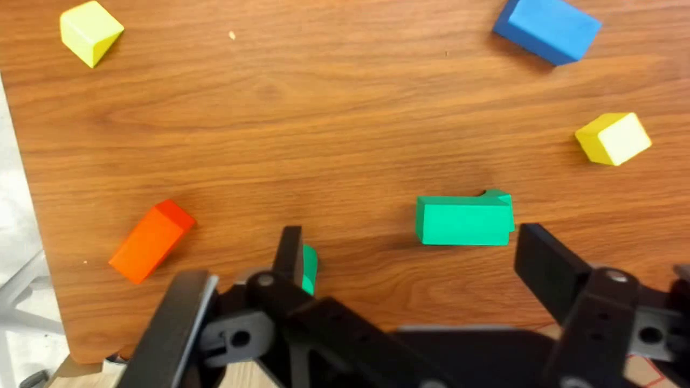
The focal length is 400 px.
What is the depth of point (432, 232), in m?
0.309
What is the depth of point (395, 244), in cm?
35.5
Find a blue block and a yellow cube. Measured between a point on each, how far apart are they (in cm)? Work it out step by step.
Blue block: at (550, 30), depth: about 28.9 cm
Yellow cube: at (613, 139), depth: about 30.8 cm
Difference across the image: about 9.7 cm
Depth difference = 30.8 - 28.9 = 1.9 cm
Distance = sqrt(difference across the image^2 + depth difference^2) = sqrt(9.7^2 + 1.9^2) = 9.9 cm
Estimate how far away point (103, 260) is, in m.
0.354
